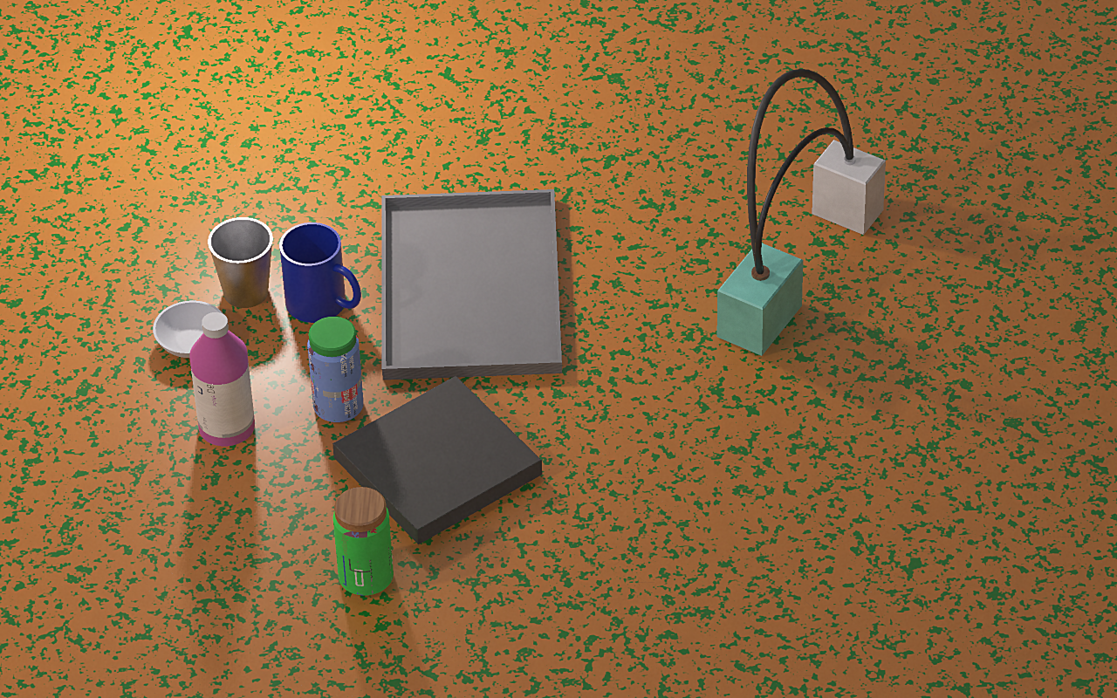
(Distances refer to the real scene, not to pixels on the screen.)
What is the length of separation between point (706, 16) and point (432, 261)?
57.4cm

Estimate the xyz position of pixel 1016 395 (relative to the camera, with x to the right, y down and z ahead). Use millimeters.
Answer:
(550, 56, 4944)

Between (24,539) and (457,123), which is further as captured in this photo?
(457,123)

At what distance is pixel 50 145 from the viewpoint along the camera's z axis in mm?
5284

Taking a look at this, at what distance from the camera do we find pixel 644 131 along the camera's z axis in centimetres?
527.9

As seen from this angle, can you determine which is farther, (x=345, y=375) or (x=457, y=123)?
(x=457, y=123)

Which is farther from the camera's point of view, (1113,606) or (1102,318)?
(1102,318)

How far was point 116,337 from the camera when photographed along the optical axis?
5.043 meters

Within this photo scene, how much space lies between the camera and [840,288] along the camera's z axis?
507.5 cm

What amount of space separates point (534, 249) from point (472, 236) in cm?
8.2

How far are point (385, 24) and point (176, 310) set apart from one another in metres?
0.595

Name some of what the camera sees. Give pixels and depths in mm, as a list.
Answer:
- tray (469,284): 5089 mm
- jar (335,369): 4863 mm

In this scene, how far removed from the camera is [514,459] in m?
4.853

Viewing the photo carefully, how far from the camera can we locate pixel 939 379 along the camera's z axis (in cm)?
496.5

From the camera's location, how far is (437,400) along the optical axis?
492.2cm

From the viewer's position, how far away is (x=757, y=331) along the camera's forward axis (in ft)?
16.309

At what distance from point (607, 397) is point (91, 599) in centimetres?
67.4

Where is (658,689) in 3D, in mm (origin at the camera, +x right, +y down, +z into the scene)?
(113, 384, 4641)
